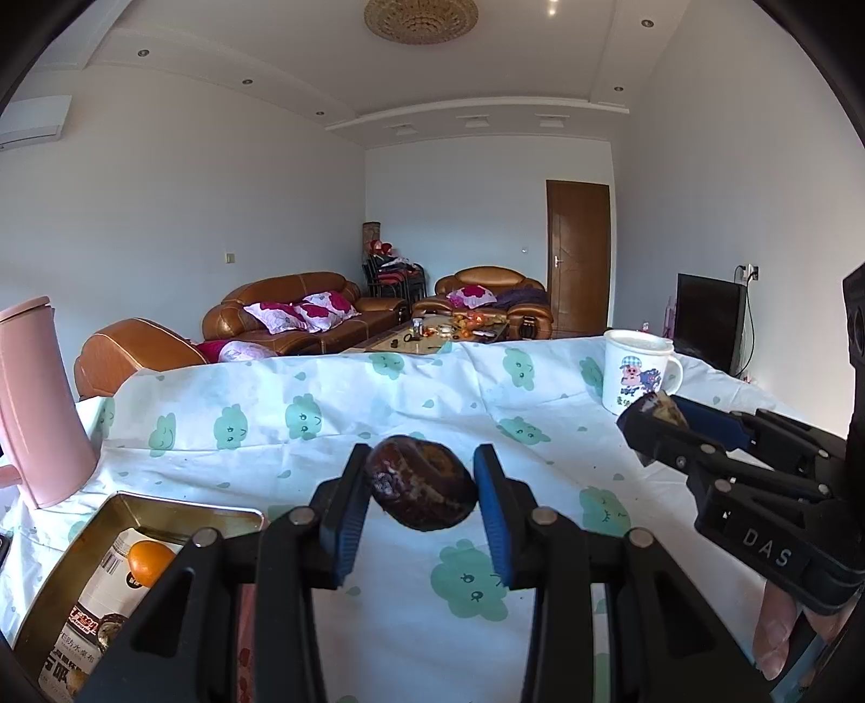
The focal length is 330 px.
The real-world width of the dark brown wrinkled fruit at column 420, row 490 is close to 0.036 metres.
